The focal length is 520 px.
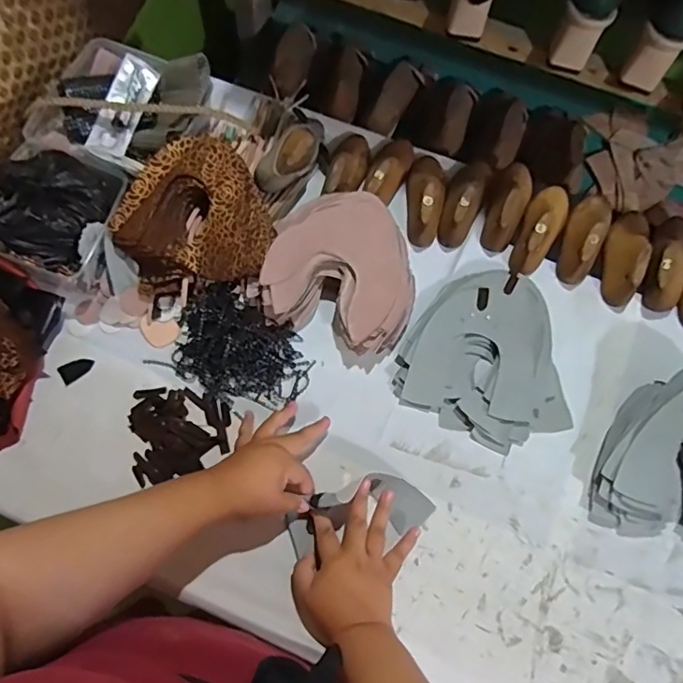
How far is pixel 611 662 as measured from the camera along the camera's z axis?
0.55 m

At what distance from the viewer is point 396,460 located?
625mm

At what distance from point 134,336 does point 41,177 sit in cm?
21.8

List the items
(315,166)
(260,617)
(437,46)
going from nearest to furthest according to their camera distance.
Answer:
(260,617) < (315,166) < (437,46)

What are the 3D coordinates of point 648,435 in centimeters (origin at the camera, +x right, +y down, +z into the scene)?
(34.4, 11.1, 60.4)

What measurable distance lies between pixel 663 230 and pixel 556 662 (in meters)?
0.57

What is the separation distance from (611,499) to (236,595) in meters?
0.44

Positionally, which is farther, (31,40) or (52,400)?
(31,40)

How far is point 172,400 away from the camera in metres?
0.62

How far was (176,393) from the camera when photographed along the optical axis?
0.63m

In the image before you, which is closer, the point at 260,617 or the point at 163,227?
the point at 260,617

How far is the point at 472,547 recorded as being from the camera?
0.58m

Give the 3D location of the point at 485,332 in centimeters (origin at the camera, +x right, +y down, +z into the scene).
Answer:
(17.8, -0.5, 67.8)

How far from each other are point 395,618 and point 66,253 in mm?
595

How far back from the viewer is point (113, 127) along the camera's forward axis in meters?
0.74

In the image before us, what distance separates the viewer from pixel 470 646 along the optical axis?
53.9cm

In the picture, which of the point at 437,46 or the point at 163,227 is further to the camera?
the point at 437,46

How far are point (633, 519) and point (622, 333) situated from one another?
0.794 ft

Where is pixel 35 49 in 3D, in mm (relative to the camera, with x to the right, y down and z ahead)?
(-410, -381, 720)

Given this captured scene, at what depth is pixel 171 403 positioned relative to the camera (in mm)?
619

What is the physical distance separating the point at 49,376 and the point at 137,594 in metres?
0.30

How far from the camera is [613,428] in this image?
0.65 meters

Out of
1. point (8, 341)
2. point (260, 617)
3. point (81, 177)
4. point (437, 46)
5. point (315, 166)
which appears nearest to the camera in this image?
point (260, 617)
